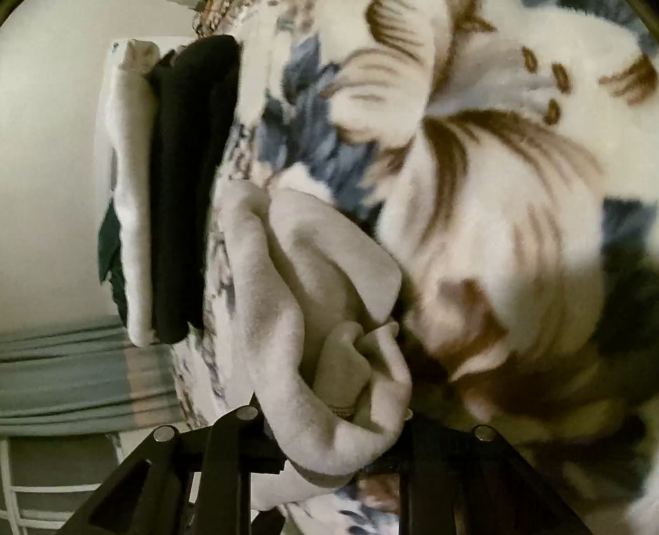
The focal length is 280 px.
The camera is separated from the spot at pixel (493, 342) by 8.5cm.
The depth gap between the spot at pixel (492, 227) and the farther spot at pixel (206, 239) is 31.5cm.
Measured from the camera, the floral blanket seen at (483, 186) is 8.4cm away.
